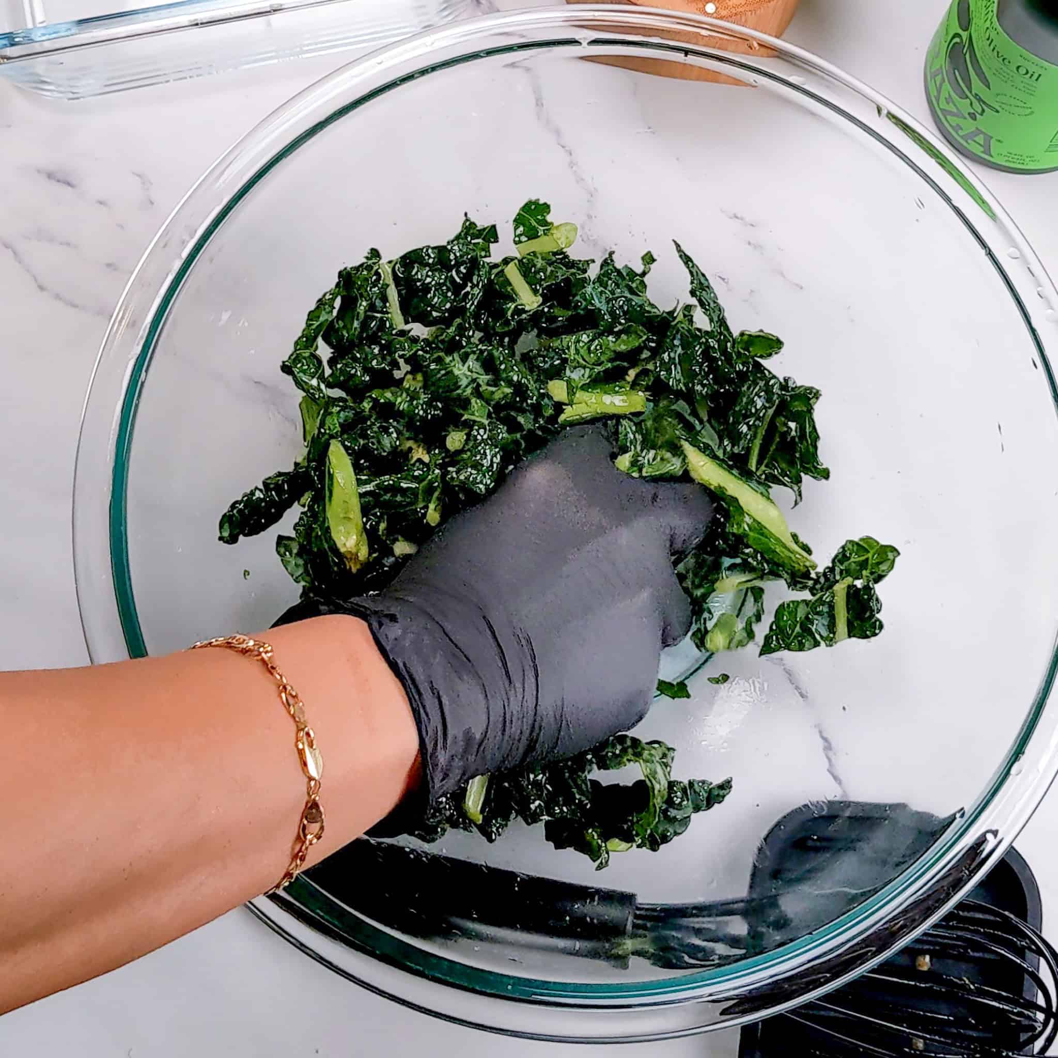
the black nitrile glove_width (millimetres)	108
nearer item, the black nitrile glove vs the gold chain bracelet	gold chain bracelet
